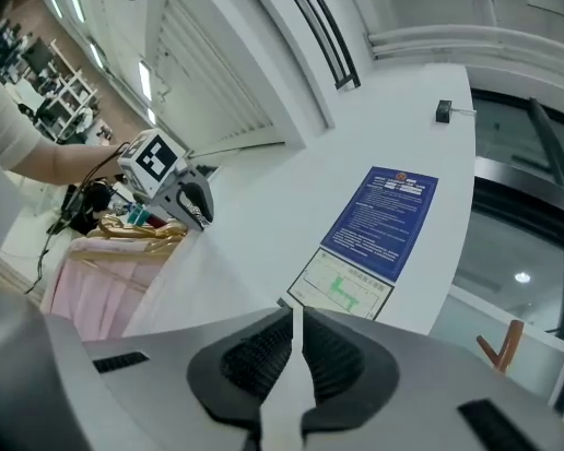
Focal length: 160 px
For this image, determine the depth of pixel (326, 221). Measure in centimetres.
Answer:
around 67.2 cm
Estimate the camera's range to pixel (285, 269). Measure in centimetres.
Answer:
around 64.6 cm
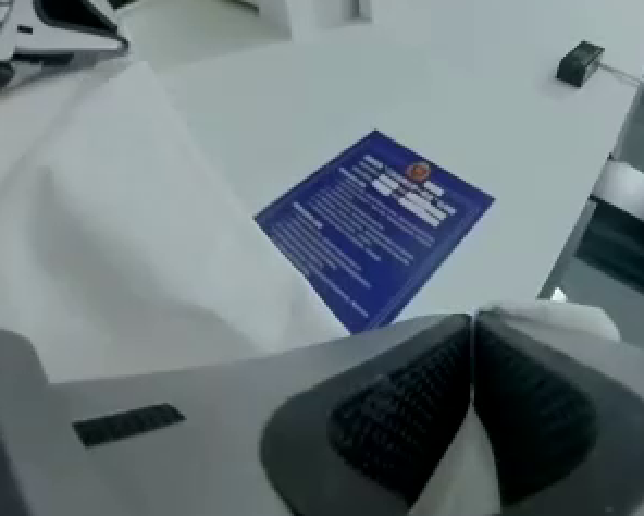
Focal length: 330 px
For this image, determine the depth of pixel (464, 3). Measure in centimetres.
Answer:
around 99.1 cm
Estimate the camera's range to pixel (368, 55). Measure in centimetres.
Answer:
around 85.1 cm
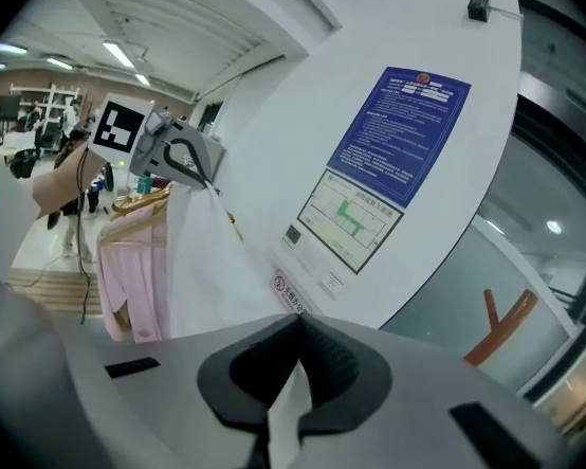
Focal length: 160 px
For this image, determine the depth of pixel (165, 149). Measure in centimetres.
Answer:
around 18.9 cm
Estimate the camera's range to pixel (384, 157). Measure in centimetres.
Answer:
around 38.8 cm
